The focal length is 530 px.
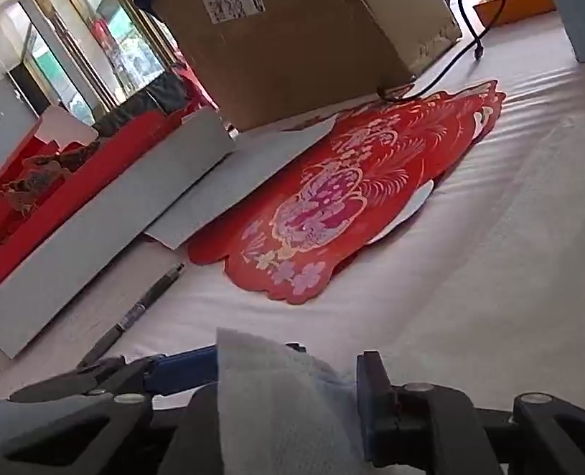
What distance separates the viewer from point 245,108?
825 millimetres

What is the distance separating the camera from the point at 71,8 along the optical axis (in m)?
4.31

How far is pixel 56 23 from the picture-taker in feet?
13.23

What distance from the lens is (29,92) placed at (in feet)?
17.89

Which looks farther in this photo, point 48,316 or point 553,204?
point 48,316

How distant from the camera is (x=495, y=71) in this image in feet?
1.48

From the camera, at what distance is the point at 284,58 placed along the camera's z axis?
67.6 centimetres

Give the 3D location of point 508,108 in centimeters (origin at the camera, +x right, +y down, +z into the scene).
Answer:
(16.0, -9.6, 36.9)

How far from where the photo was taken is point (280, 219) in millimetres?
435

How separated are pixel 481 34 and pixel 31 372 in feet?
2.06

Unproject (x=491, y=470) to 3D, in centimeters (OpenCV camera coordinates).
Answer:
(2.7, 3.2, 6.5)

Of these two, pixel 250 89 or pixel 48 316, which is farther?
pixel 250 89

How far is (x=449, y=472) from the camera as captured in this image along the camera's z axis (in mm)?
65

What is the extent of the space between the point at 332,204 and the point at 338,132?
6.33 inches

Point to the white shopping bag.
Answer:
[283,432]

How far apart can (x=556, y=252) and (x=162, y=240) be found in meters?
0.44

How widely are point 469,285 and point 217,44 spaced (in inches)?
24.72

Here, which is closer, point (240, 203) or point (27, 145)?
point (240, 203)
